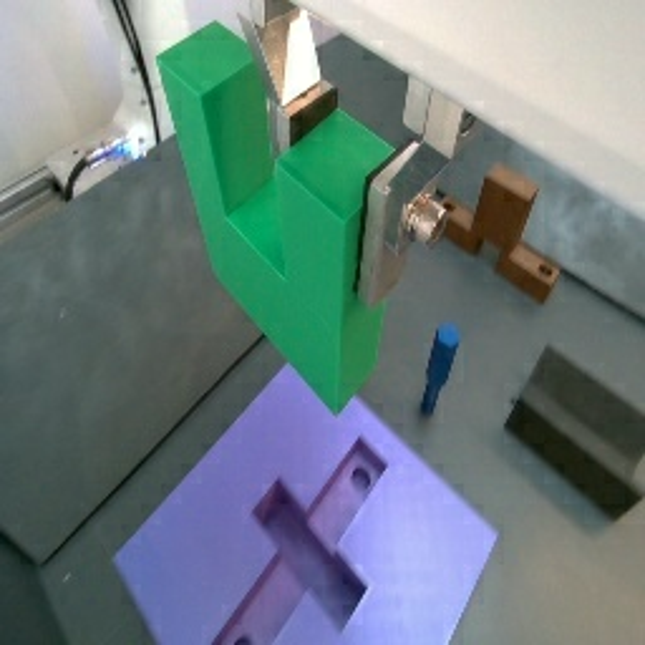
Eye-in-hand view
**What distance is the spot at (217, 119) from the camera at in centimetres? Leave out the unit.**
15.7

**From where the camera sits, does the spot at (399, 497) lie nearer than the fixture at (585, 424)? True or false?**
True

**Please tell me the depth of the blue peg at (442, 369) as seen from the camera. Answer in centimetres. Leave out the unit.**
39.5

**Is the separation between the spot at (530, 603) and the camera under 20 cm? True or false?**
False

**Determine the distance from the fixture at (585, 424) to the spot at (23, 376). Answer in centimetres. Leave out the unit.**
57.4

**Would the spot at (134, 258) be more than 54 cm from the camera in this shot? True or false?**
False

**How far does the spot at (583, 573) lie from the point of view of this shot in centimetres? Leave out the unit.**
36.6

**Is the spot at (359, 409) less than 84 cm out from the lens? True or false?**
True

